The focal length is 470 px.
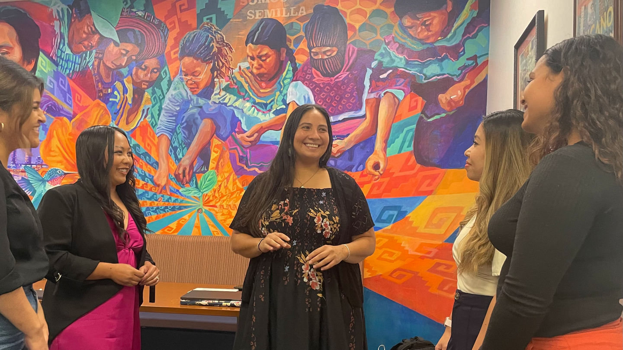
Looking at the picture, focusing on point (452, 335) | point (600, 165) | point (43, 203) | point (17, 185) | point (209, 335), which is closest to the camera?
point (600, 165)

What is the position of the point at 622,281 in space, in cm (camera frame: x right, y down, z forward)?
(69, 24, 104)

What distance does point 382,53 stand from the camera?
398 centimetres

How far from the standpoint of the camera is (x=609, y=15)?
4.74 ft

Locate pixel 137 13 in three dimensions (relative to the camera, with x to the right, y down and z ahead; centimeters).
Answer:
(-163, -151, 438)

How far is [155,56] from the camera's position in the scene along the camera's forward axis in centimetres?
434

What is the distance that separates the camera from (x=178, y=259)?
13.5 ft

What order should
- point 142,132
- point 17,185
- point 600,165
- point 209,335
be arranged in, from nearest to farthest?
1. point 600,165
2. point 17,185
3. point 209,335
4. point 142,132

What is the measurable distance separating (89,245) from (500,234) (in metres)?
1.85

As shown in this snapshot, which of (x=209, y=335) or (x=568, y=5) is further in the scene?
(x=209, y=335)

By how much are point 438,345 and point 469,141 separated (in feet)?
6.85

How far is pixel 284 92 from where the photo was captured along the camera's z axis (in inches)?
163

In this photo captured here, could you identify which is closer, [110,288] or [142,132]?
[110,288]

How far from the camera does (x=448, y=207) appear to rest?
3.80 m

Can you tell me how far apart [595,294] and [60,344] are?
2092 millimetres

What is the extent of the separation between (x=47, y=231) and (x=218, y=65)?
2.47 m

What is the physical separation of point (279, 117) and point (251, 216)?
2.06 metres

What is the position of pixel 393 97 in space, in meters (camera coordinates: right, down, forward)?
(0.69, -0.66, 3.96)

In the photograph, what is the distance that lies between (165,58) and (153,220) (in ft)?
4.92

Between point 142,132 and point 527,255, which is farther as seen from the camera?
point 142,132

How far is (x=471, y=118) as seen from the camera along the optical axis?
380cm

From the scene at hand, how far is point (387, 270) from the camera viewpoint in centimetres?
392

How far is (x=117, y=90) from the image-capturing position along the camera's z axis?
4.39 metres
